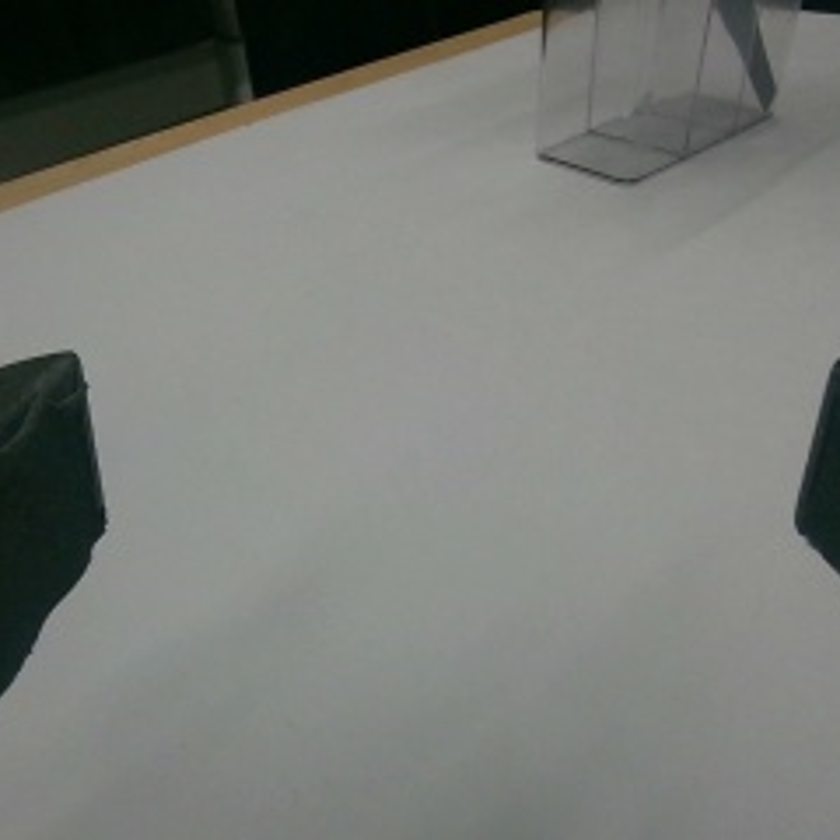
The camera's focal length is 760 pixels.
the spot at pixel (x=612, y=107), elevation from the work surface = 0.03 m
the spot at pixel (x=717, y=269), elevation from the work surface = 0.00 m
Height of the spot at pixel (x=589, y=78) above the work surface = 0.04 m
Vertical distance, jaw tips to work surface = 0.08 m
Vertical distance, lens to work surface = 0.15 m
